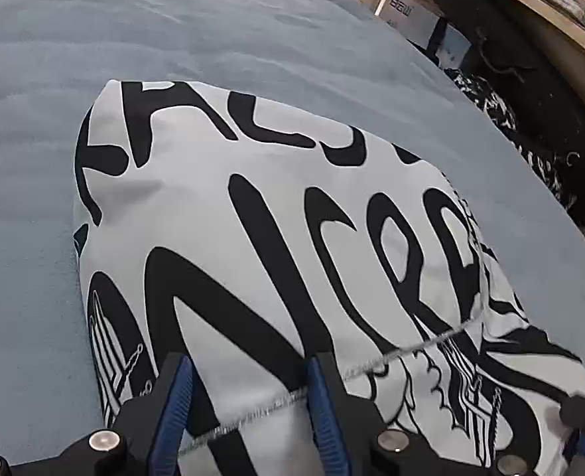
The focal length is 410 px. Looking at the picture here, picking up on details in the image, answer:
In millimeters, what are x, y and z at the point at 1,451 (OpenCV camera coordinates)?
(-139, 103, 140)

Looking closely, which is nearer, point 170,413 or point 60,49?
point 170,413

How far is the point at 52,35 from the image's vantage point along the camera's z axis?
15.28 inches

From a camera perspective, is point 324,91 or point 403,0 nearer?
point 324,91

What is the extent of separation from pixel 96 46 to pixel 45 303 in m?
0.339

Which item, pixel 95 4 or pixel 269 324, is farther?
pixel 95 4

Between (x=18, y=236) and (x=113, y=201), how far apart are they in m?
0.134

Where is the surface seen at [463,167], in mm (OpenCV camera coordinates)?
(238, -98, 524)

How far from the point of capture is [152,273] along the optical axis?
13.0 cm

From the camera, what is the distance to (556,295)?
0.417 m

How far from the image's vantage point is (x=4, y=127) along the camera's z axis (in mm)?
274

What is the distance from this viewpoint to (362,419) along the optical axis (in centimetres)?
8.8

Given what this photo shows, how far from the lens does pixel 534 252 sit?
458mm

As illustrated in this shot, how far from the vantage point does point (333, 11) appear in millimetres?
792

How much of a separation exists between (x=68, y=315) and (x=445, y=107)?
65.7cm

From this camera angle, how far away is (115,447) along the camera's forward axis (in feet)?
0.225

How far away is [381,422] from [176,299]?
0.074 meters

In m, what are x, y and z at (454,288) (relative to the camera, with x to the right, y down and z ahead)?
(0.088, 0.026, 0.208)

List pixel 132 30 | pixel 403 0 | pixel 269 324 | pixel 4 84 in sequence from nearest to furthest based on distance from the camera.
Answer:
1. pixel 269 324
2. pixel 4 84
3. pixel 132 30
4. pixel 403 0

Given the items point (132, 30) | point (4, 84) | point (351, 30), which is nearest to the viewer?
point (4, 84)

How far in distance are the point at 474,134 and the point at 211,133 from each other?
23.23 inches

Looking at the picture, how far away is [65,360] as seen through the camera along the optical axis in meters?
0.187

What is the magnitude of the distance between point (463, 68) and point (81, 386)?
1.368 m
